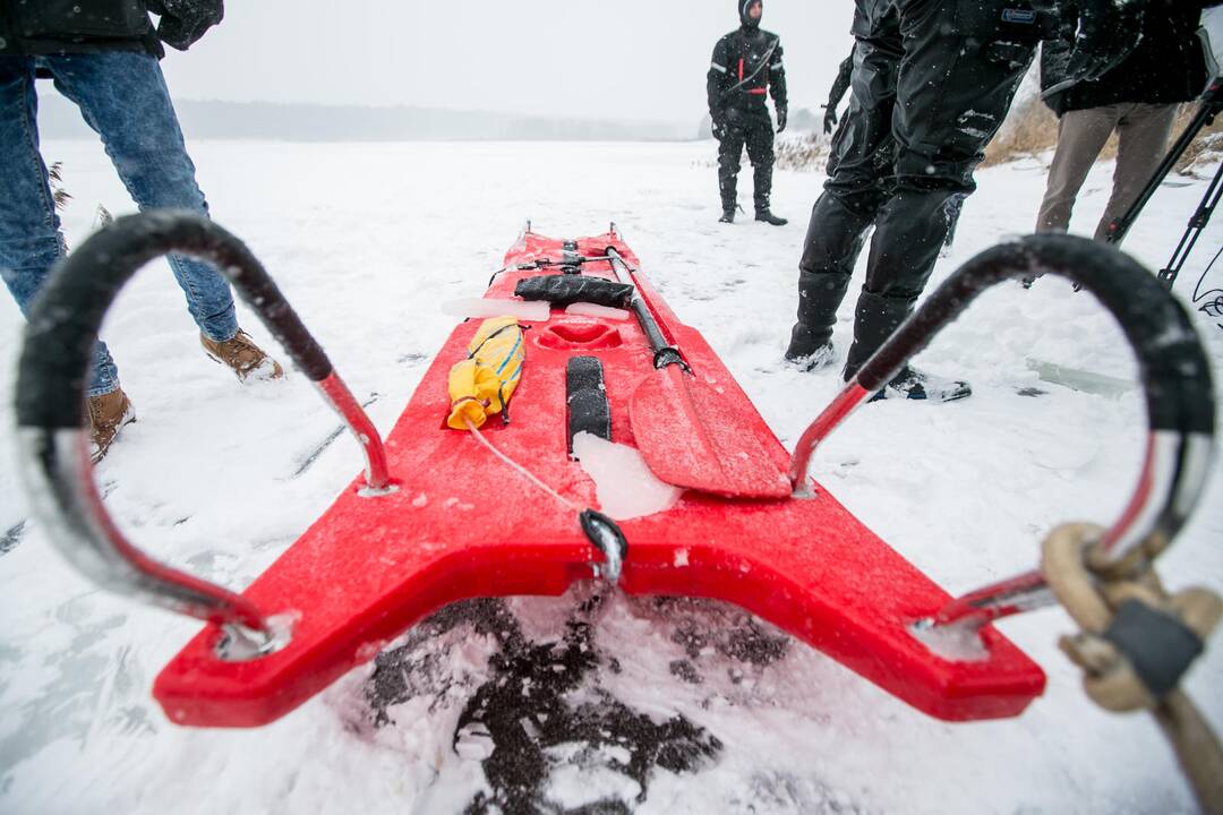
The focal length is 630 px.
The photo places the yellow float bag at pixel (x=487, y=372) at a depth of 97.4 centimeters.
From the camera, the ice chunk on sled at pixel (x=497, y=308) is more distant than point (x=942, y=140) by 26.5 centimeters.
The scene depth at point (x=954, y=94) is 107.9 centimeters.
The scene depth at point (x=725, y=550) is 71.4 centimeters.
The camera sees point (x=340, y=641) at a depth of 62.1 centimeters.
